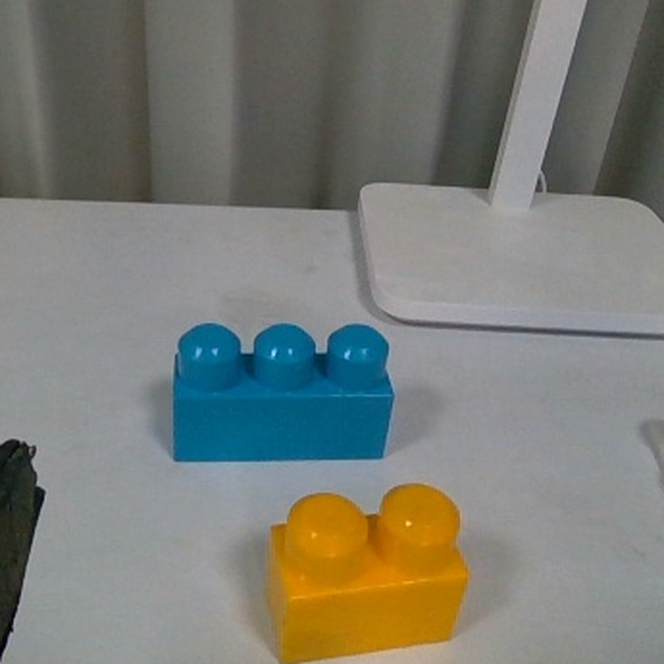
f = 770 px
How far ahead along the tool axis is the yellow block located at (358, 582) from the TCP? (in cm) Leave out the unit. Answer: 9.6
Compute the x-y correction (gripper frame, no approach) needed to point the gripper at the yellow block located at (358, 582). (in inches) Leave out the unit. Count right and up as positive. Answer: 0.7, -5.1
